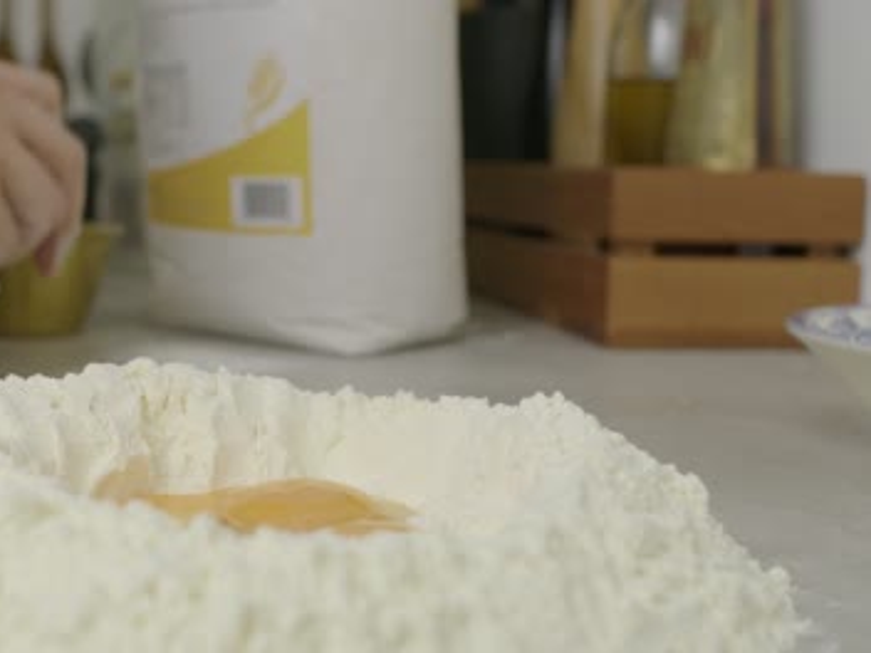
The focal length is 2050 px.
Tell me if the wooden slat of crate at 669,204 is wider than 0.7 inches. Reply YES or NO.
YES
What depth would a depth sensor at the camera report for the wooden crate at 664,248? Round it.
The camera is 46 inches from the wooden crate at 664,248.
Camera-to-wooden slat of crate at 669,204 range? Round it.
Close to 45 inches.
